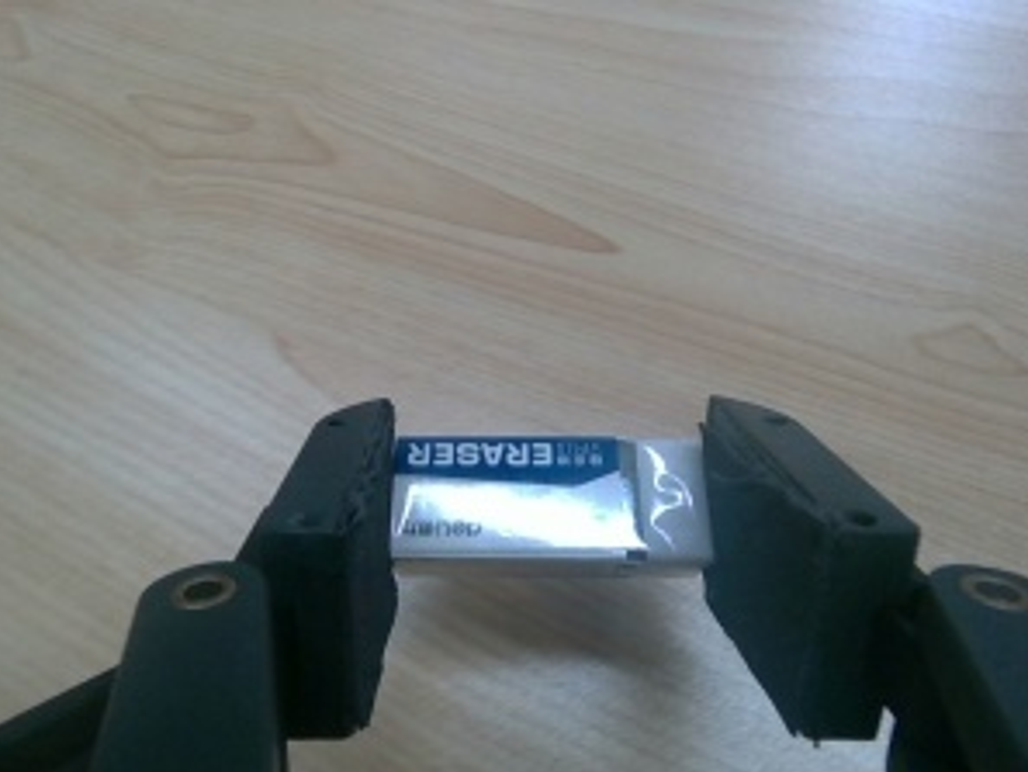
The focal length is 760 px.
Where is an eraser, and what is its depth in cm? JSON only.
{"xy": [538, 503], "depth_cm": 8.8}
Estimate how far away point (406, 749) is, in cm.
12.1
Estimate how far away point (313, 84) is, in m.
0.194
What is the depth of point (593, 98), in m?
0.187
